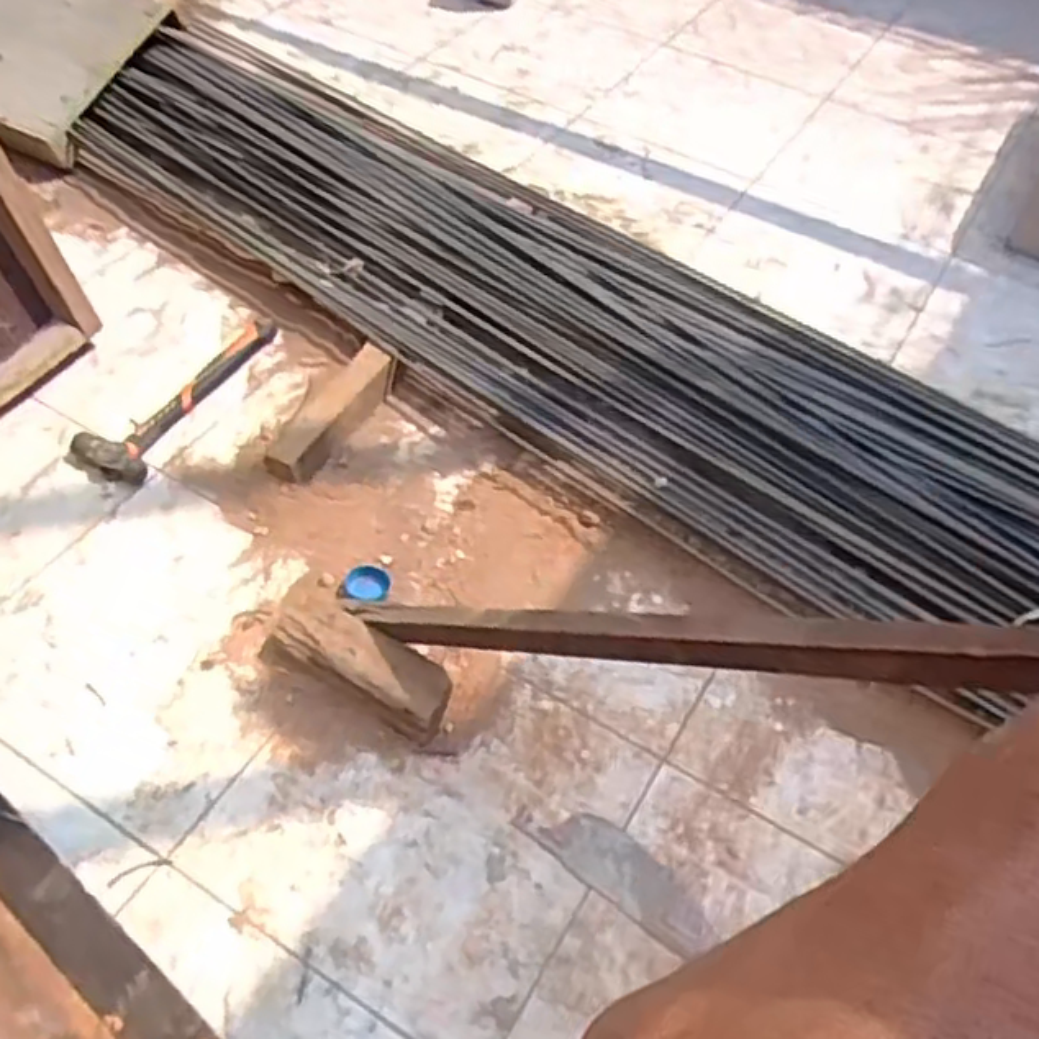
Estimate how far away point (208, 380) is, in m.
1.379
